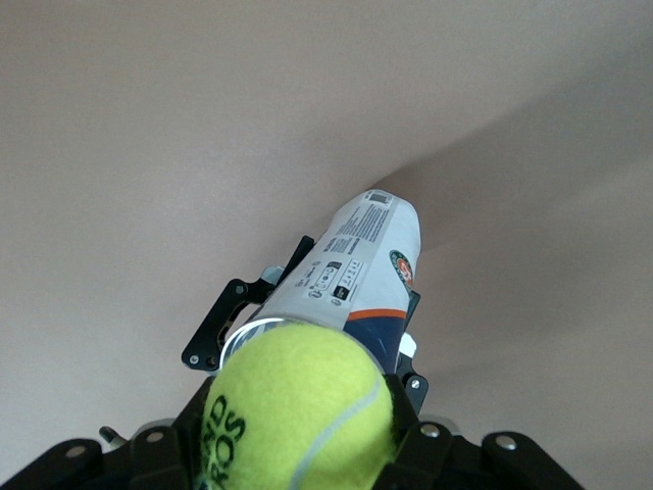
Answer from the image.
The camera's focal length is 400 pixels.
> What's the front-to-back distance from the spot at pixel x=107, y=460 to the spot at pixel x=210, y=238, relative to the camera? In centimeters, please.
Roughly 26.4 cm.
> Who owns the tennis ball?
The photo can't tell me who owns it.
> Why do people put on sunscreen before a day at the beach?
It helps protect their skin from sunburn.
> depth of the can @ x=357, y=277
In centimeters, please.
About 16.0 cm from the camera.
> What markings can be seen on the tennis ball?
Dark lettering and a pale curved seam
> Of the spot at pixel x=132, y=345 and the spot at pixel x=72, y=117, which lies nearer to the camera?
Should be the spot at pixel x=72, y=117.
> Give the range difference of the spot at pixel x=352, y=113 relative to the ball @ x=301, y=409. In centimeters, please.
The spot at pixel x=352, y=113 is 19.5 cm farther back.
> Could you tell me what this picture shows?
A black gripper is up close to a mostly white cylindrical container, with a yellow-green tennis ball in the foreground and a plain pale surface behind.
